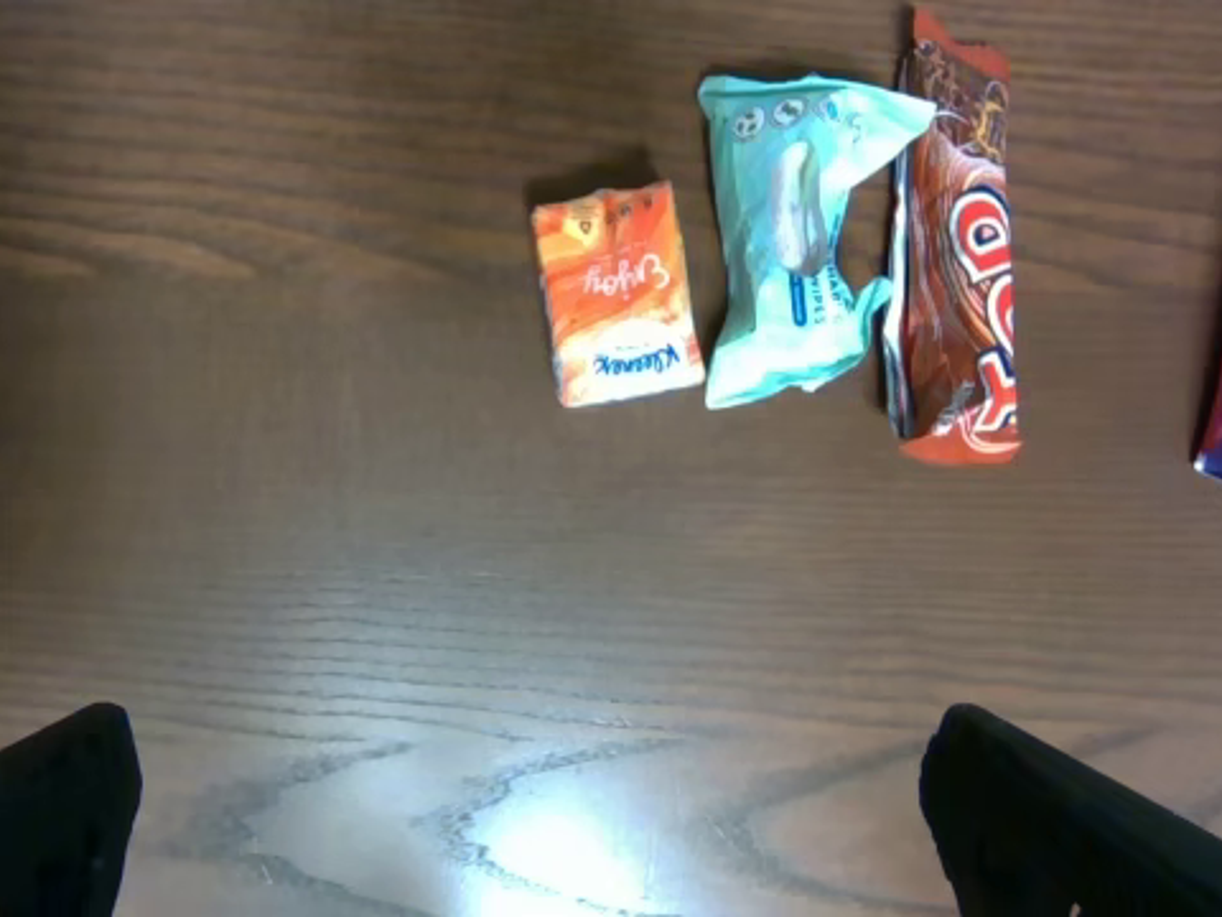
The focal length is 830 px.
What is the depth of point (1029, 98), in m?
0.331
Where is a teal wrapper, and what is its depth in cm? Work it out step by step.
Position in the image: (808, 131)
Opposite edges: (817, 77), (817, 385)
Span in pixels = 385 − 77 = 308 px
Physical span ≈ 10.8 cm
Distance = focal length × physical span ÷ span in pixels = 830 × 10.8 ÷ 308 = 29.1 cm
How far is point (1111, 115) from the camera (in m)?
0.333
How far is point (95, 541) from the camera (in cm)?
31.8
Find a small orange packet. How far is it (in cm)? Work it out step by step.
Position in the image: (627, 347)
Opposite edges: (599, 192), (633, 395)
Span in pixels = √((633 − 599)² + (395 − 192)²) = 206 px
Physical span ≈ 7.5 cm
Distance = focal length × physical span ÷ span in pixels = 830 × 7.5 ÷ 206 = 30.2 cm
